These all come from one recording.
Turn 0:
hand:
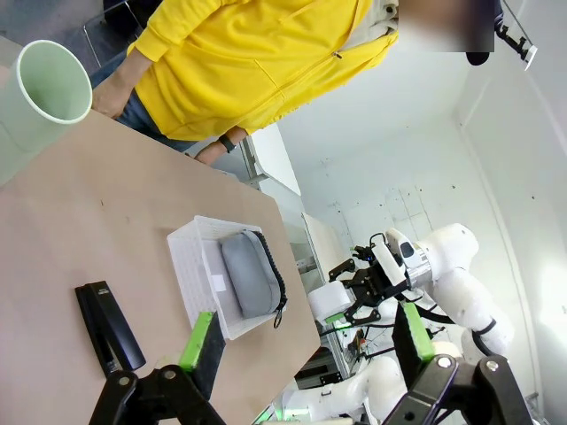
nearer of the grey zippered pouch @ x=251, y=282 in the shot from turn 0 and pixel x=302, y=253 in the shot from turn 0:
the grey zippered pouch @ x=251, y=282 in the shot from turn 0
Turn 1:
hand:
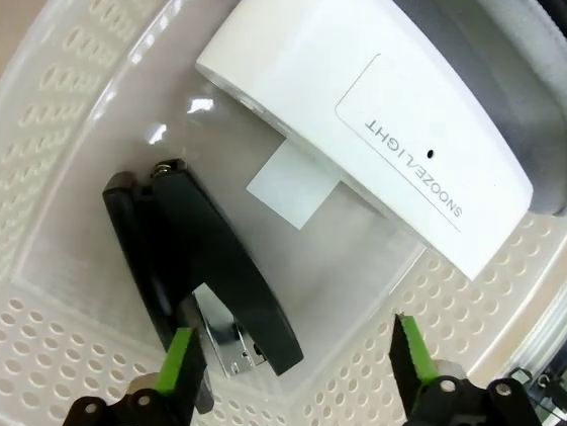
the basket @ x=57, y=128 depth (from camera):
12 centimetres
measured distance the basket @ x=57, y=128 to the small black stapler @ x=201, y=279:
9 centimetres
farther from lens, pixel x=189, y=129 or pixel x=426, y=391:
pixel x=189, y=129
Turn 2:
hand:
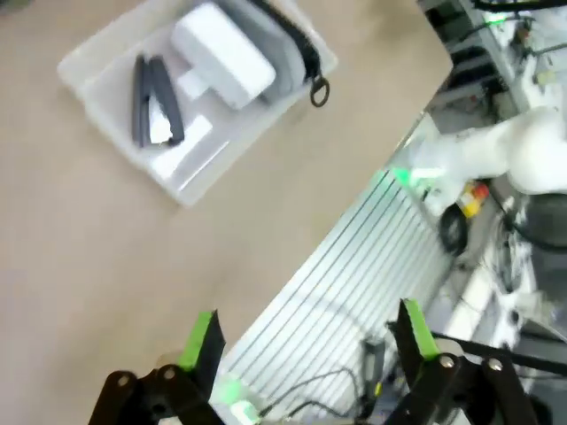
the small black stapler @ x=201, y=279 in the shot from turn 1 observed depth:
15 centimetres
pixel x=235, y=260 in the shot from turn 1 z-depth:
15 centimetres
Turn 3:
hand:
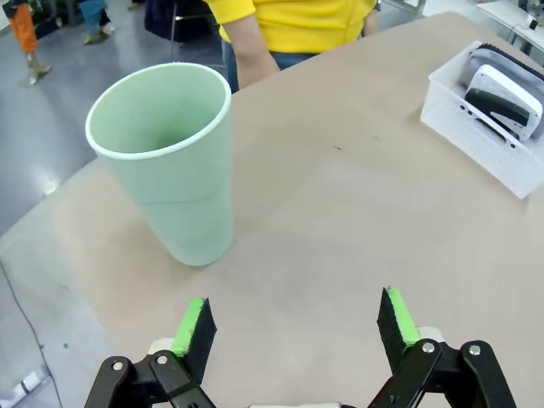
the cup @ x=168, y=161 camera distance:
15 centimetres
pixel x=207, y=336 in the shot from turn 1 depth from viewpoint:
19 centimetres
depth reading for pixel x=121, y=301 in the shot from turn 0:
39 centimetres
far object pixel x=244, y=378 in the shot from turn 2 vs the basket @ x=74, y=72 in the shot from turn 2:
pixel x=244, y=378 in the shot from turn 2
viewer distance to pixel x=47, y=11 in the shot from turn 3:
256 centimetres
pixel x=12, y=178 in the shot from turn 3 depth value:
150 centimetres
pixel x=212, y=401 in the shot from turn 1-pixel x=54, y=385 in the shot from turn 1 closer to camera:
pixel x=54, y=385 in the shot from turn 1
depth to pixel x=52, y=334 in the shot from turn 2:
30 centimetres
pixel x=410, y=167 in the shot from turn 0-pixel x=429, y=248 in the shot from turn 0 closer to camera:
pixel x=429, y=248 in the shot from turn 0
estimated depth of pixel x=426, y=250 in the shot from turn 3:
29 centimetres
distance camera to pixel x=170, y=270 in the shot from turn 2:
38 centimetres
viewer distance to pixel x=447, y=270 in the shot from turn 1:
19 centimetres
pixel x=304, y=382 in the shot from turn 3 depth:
23 centimetres
